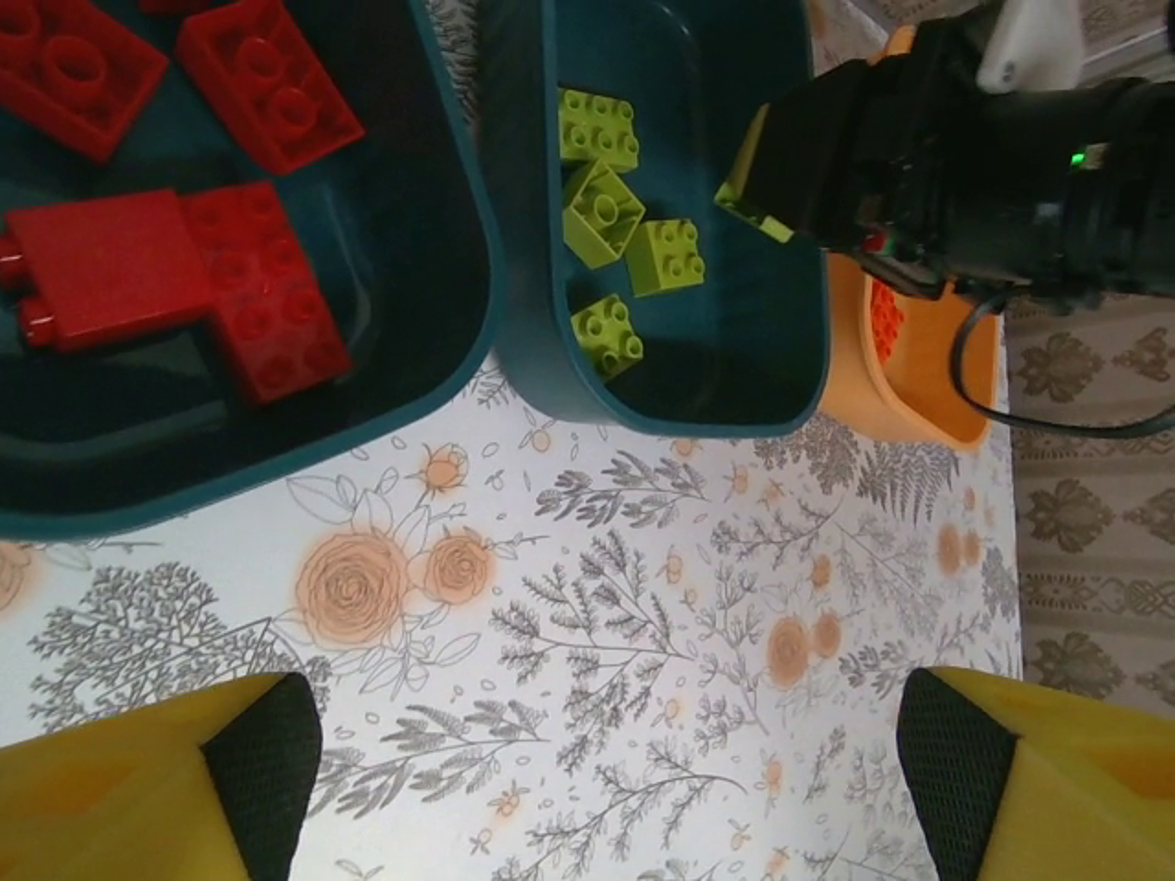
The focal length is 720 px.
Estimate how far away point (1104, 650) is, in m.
0.634
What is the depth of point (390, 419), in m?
0.194
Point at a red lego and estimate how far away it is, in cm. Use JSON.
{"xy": [246, 54], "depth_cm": 21.8}
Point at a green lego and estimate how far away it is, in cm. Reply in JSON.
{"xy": [601, 210], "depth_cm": 31.5}
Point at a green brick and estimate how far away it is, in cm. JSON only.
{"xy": [667, 261], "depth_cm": 33.2}
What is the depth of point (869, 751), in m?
0.456
